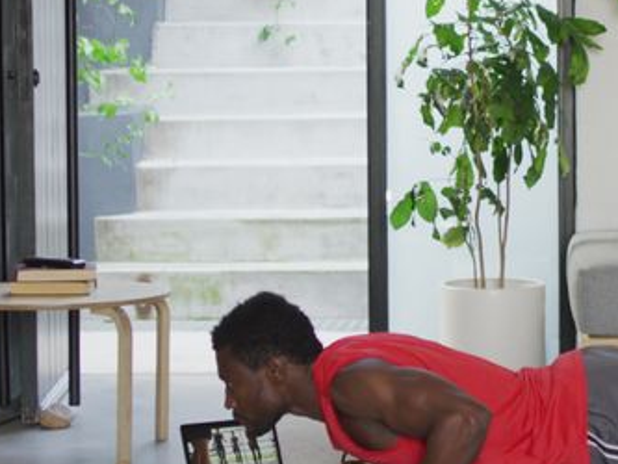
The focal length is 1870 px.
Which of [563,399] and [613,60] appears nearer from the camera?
[563,399]

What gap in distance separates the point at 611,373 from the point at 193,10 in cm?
561

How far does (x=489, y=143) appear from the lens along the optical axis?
579cm

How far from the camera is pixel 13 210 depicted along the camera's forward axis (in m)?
5.71

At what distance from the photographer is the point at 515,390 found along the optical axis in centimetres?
396

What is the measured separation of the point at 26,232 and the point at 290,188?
8.53ft

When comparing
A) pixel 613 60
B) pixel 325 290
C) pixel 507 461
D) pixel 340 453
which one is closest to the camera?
pixel 507 461

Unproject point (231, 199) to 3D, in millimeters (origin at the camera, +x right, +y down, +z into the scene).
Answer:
(-335, -143, 8248)

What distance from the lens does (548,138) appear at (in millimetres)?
5890

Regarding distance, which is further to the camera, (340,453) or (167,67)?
(167,67)

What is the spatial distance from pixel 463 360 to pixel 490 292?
1.72 metres

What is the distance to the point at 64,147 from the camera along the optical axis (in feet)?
20.2

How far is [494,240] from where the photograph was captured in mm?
6265

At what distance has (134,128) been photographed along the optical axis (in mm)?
8552

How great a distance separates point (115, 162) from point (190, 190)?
565mm

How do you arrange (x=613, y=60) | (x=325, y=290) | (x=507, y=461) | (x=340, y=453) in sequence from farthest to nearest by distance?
1. (x=325, y=290)
2. (x=613, y=60)
3. (x=340, y=453)
4. (x=507, y=461)

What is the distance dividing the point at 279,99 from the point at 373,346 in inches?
191

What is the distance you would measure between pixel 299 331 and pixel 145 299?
44.7 inches

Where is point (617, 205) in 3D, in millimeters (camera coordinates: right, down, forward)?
(1023, -87, 6181)

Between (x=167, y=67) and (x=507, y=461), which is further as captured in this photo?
(x=167, y=67)

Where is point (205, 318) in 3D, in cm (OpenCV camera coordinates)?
(-42, 35, 777)

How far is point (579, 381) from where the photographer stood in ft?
13.0

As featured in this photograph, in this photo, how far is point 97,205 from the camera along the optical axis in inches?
343
